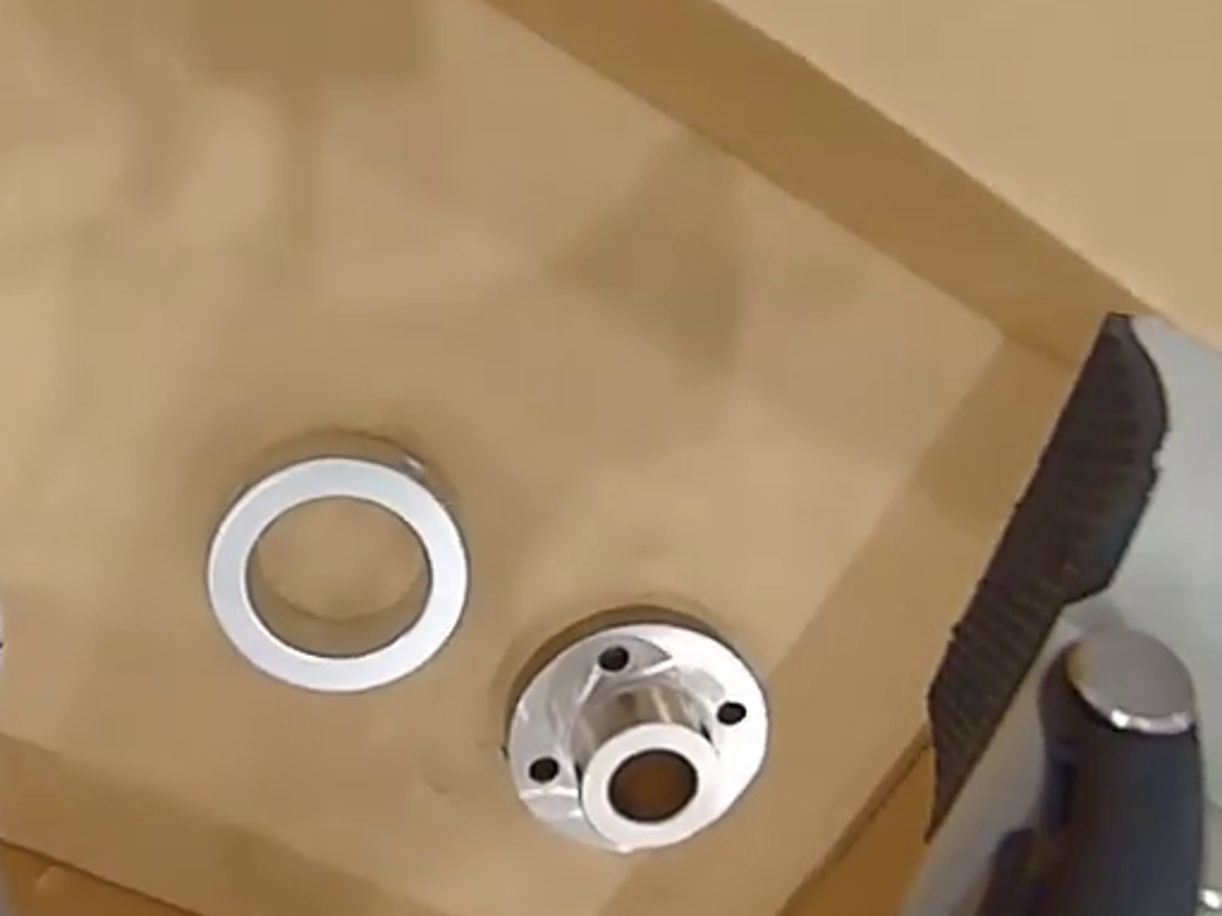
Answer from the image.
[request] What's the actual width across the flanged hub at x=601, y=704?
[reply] 5.5 centimeters
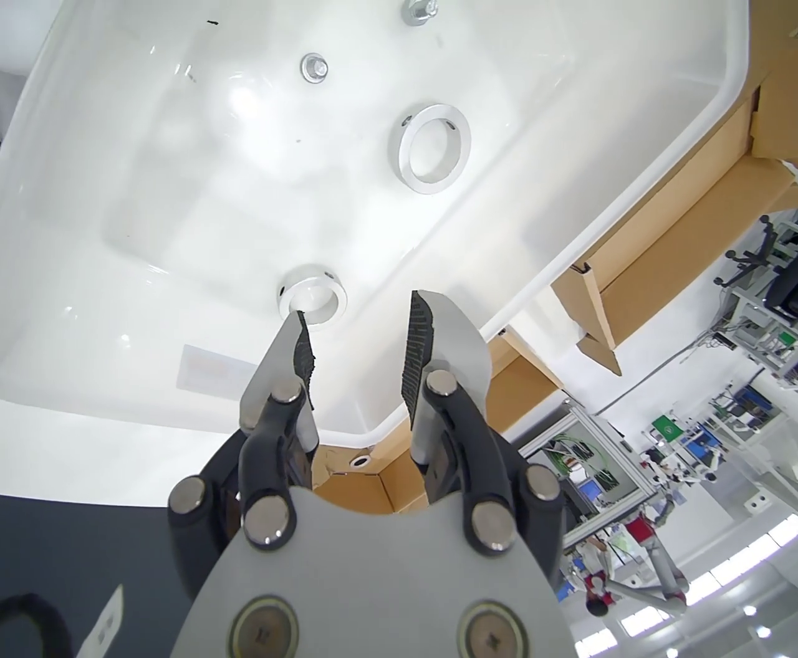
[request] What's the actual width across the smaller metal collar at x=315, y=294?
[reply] 4.8 centimeters
